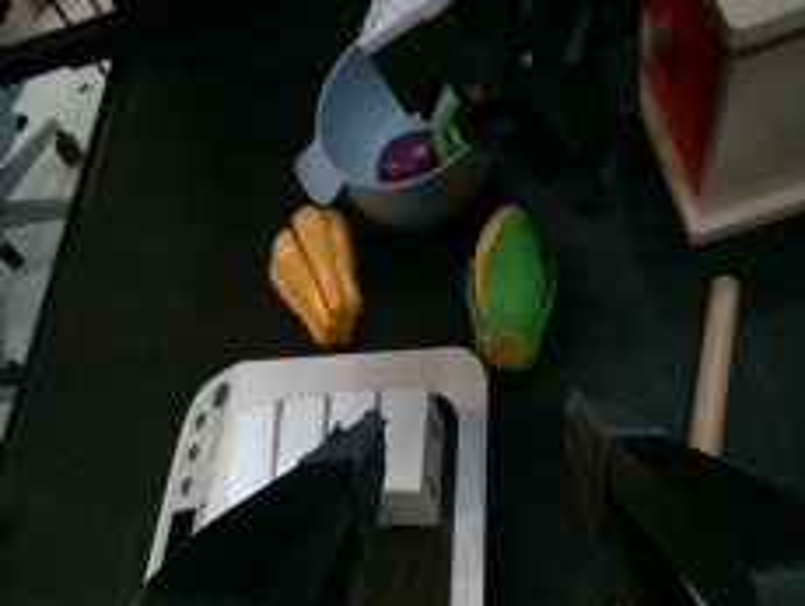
Seen from the camera, the red-and-white box lies at a depth of 8.0 inches.
The true width of the orange ridged toy vegetable is 1.8 inches.
The blue bowl appears at a camera distance of 12.9 inches.
The distance between the lens and the white toy keyboard is 8.1 inches.
